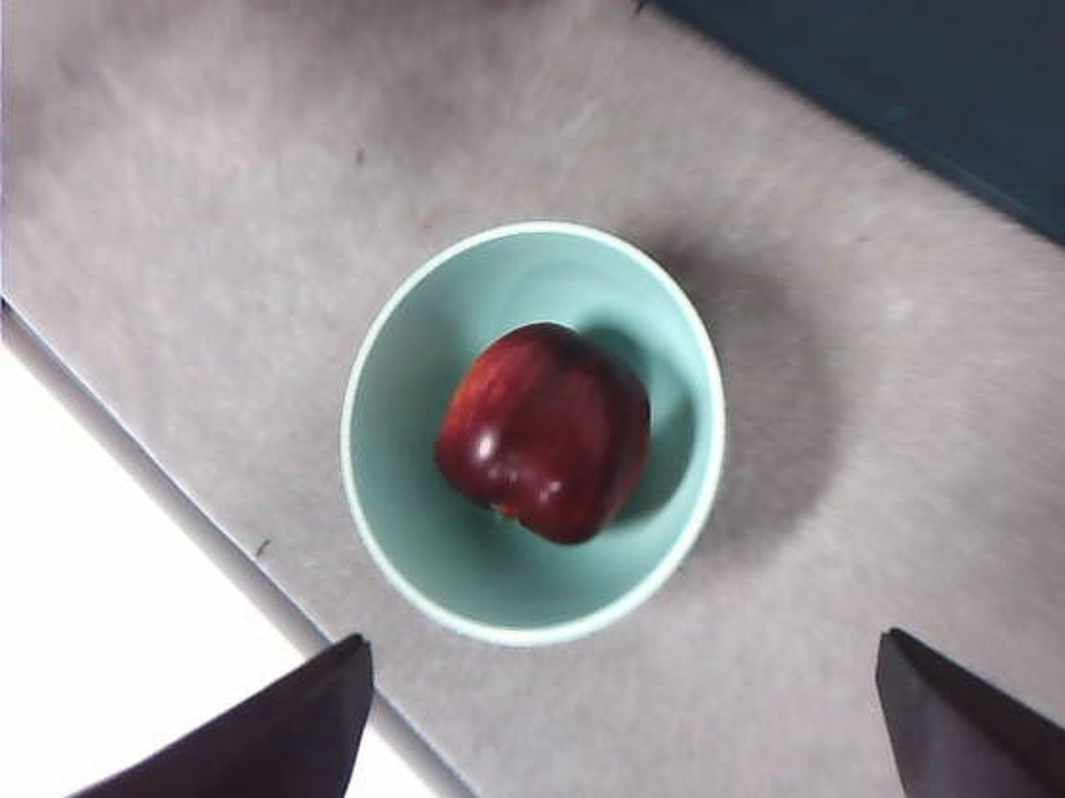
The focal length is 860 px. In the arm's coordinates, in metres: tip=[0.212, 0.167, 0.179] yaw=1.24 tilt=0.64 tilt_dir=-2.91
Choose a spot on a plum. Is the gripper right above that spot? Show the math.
Plum: pixel (545, 433)
Spot straight below the gripper: (808, 626)
Offset right in the picture ≈ -0.065 m
Offset up in the picture ≈ 0.055 m
Picture right, in the arm's axes = (cos(yaw), sin(yaw)) = (cos(1.24), sin(1.24)) = (0.325, 0.946)
Picture up, in the arm's axes = (-sin(yaw), cos(yaw)) = (-0.946, 0.325)
Move = offset right × picture right + offset up × picture up = -0.065 × (0.325, 0.946) + 0.055 × (-0.946, 0.325) = (-0.073, -0.044) m
Target = tip + move = (0.212, 0.167) + (-0.073, -0.044) = (0.139, 0.123) m
Distance to move = √((-0.073)² + (-0.044)²) = 0.085 m
Lined up (within 0.02 m)? 0.085 ≥ 0.02, so no
